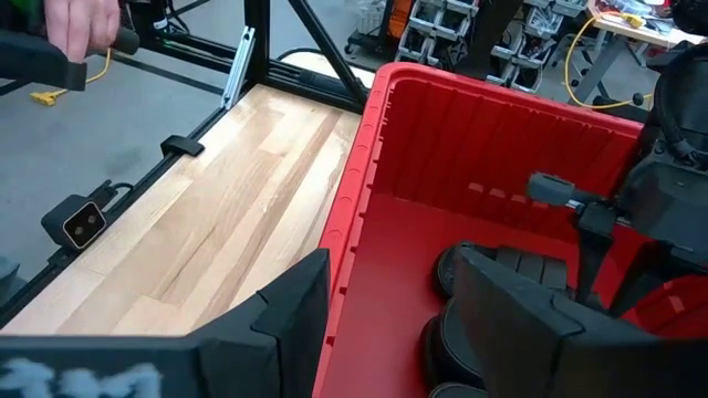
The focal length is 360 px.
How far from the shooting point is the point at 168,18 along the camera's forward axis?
71.1cm

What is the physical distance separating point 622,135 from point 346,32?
274.3cm

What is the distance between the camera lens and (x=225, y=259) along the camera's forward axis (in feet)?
1.45

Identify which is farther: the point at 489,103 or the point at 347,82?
the point at 347,82

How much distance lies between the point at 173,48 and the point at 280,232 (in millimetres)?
496

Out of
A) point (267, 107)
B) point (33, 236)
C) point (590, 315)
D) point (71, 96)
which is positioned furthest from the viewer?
point (71, 96)

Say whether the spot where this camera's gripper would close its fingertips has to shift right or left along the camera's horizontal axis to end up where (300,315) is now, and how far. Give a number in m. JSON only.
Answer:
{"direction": "left", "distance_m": 0.021}

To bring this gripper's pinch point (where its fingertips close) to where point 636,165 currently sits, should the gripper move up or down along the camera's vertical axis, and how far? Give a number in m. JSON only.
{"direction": "up", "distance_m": 0.046}

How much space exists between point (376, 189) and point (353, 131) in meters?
0.16

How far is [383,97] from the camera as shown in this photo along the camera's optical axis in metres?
0.38

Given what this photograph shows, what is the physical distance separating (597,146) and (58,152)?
195.7 centimetres

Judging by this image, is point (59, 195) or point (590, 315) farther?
point (59, 195)

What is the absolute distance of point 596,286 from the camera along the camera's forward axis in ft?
1.66

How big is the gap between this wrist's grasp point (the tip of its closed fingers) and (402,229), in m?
0.41

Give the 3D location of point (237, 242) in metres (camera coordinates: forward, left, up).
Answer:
(0.461, 0.151, -0.053)

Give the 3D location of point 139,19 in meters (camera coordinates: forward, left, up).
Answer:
(0.679, 0.409, 0.346)

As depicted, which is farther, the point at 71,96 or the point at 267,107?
the point at 71,96

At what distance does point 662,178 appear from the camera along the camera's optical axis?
240 mm

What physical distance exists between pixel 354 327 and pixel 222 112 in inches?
17.40

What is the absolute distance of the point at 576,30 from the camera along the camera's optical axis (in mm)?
1979

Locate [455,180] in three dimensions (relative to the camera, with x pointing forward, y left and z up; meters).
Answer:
(0.518, -0.144, 0.029)

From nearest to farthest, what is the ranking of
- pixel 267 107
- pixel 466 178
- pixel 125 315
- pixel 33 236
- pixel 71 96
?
pixel 125 315, pixel 466 178, pixel 267 107, pixel 33 236, pixel 71 96

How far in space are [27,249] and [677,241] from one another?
5.672 ft

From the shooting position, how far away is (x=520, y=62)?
2094 mm

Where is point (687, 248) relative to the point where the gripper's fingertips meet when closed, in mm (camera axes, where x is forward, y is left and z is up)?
(124, -207, -12)

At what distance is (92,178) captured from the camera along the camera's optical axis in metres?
1.50

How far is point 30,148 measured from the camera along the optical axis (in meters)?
1.55
